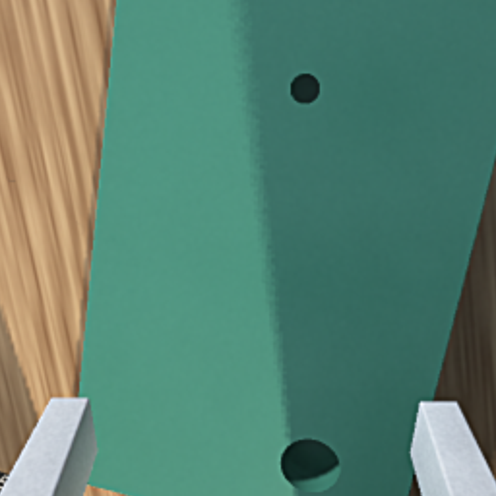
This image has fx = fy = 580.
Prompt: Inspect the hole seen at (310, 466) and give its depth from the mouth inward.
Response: 1.1 centimetres

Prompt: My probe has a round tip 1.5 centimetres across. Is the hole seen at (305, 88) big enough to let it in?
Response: no

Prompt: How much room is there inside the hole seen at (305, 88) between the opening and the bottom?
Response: 0.7 centimetres

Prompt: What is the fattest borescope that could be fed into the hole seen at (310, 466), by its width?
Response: 1.7 centimetres

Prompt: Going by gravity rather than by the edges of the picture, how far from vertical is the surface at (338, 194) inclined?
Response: 90 degrees

